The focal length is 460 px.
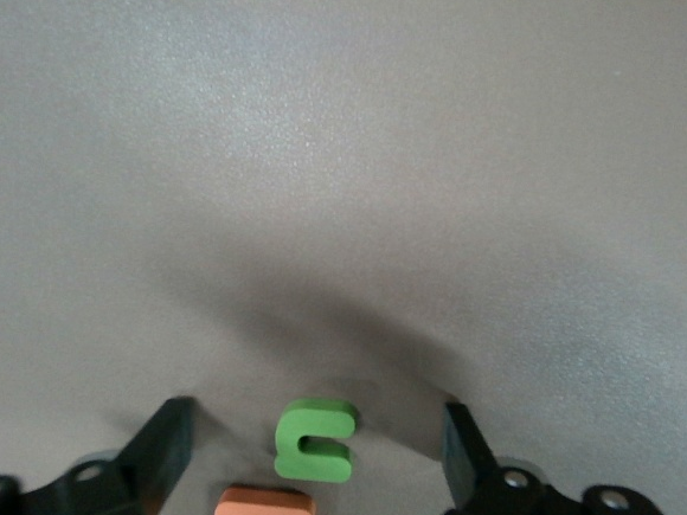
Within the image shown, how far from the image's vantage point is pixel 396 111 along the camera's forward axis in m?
0.136

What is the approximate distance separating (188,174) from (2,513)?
93 millimetres

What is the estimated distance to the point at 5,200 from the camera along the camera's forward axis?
5.57 inches

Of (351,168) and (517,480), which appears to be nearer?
(517,480)

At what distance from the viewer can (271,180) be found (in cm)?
13.9

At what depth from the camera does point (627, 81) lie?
0.133 m

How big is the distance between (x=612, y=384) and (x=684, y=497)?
0.045m

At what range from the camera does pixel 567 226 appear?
0.139m

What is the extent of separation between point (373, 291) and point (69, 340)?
0.323 ft

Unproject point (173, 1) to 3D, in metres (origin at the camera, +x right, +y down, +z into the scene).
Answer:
(-0.050, -0.075, 0.134)

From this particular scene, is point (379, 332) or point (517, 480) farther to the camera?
point (379, 332)

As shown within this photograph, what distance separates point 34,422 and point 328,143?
0.431 feet

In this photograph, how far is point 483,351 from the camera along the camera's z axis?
0.144 m

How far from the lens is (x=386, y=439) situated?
0.148 m

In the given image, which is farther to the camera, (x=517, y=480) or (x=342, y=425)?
(x=342, y=425)

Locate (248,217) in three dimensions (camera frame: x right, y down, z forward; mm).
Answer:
(-29, -12, 140)

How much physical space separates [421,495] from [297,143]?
11.9 cm

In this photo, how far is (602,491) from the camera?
0.100 m

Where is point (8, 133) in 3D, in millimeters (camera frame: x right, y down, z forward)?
(-102, -38, 139)

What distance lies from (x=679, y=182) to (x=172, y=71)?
15.6 centimetres

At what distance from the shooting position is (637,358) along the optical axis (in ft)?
0.469
